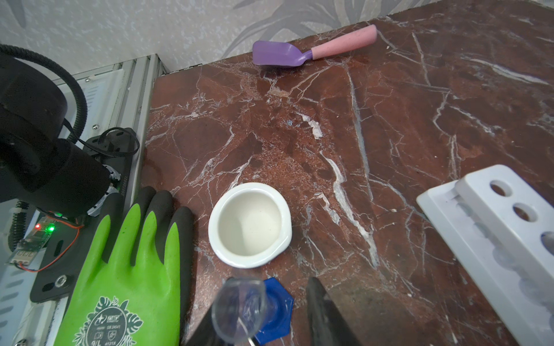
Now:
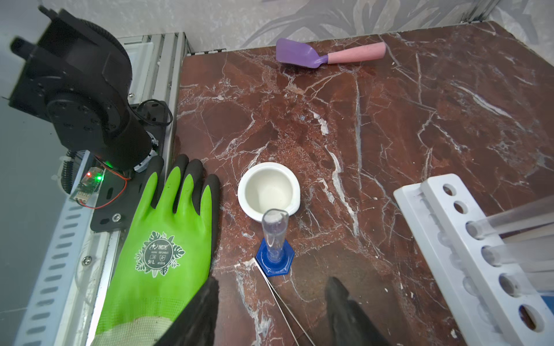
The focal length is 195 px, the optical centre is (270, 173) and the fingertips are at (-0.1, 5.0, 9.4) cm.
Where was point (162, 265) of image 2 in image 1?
[113, 345]
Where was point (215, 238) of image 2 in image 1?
[187, 293]
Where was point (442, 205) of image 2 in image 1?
[496, 212]
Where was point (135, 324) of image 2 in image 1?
out of view
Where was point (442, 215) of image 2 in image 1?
[497, 226]
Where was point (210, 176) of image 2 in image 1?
[180, 209]
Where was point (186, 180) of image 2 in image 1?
[148, 220]
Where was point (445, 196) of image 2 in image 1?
[496, 198]
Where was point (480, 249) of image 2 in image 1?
out of view
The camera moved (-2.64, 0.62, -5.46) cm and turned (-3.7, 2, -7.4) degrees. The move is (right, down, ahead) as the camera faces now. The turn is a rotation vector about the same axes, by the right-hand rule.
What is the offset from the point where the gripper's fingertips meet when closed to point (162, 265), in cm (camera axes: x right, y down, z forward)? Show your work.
In image 1: (113, 345)
Lens distortion: small
With the camera's turn undone = (113, 345) rotated by (3.7, -2, 7.4) degrees = (90, 307)
Shift in x = 90 − 162 = -72 px
Pixels from centre = 90 − 270 = -180 px
Depth = (focal length × move right − pixels from centre × move ahead) ÷ shift = (195 × (-2.64) − (-180) × (-5.46)) ÷ (-72) = (-514.8 − 982.8) ÷ (-72) = -1497.6 ÷ (-72) = 20.8 cm
Right of the camera ≈ -11.4 cm
Down from the camera ≈ 9.1 cm
From the fingertips = (right, down, depth) − fingertips = (-11.4, 9.1, 20.8) − (-0.1, 5.0, 9.4) = (-11.3, 4.1, 11.4) cm
Is that point where the fingertips would close? no
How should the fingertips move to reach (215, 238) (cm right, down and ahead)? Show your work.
In image 1: (187, 293)
Lens distortion: small
With the camera's turn undone = (187, 293) rotated by (3.7, -2, 7.4) degrees = (168, 266)
Shift in x = 168 − 215 = -47 px
Pixels from centre = 168 − 270 = -102 px
Depth = (focal length × move right − pixels from centre × move ahead) ÷ shift = (195 × (-2.64) − (-102) × (-5.46)) ÷ (-47) = (-514.8 − 556.92) ÷ (-47) = -1071.72 ÷ (-47) = 22.8 cm
Right of the camera ≈ -6.3 cm
Down from the camera ≈ 7.1 cm
From the fingertips = (right, down, depth) − fingertips = (-6.3, 7.1, 22.8) − (-0.1, 5.0, 9.4) = (-6.2, 2.1, 13.4) cm
Is that point where the fingertips would close? no
